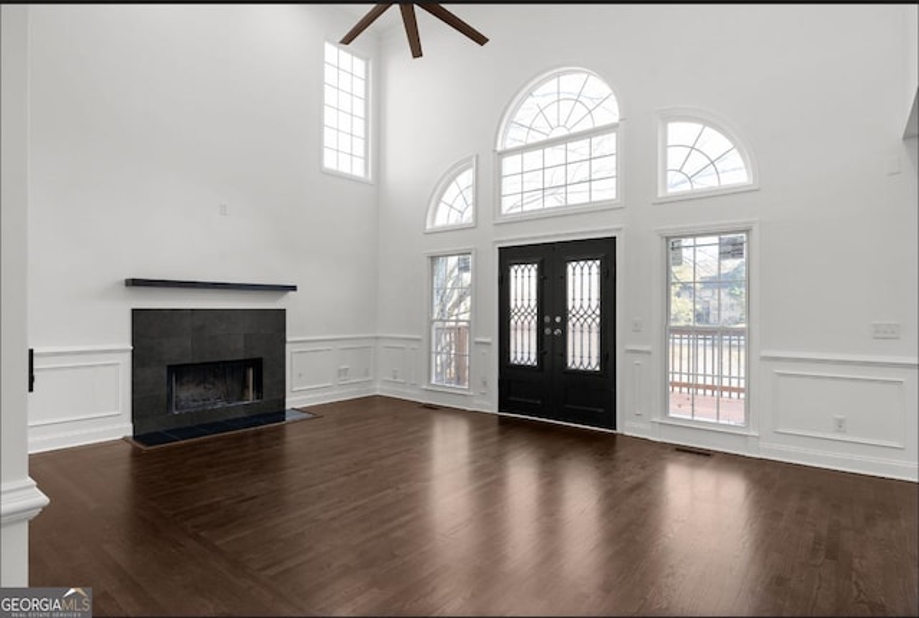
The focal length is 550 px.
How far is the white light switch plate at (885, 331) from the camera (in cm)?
419.1
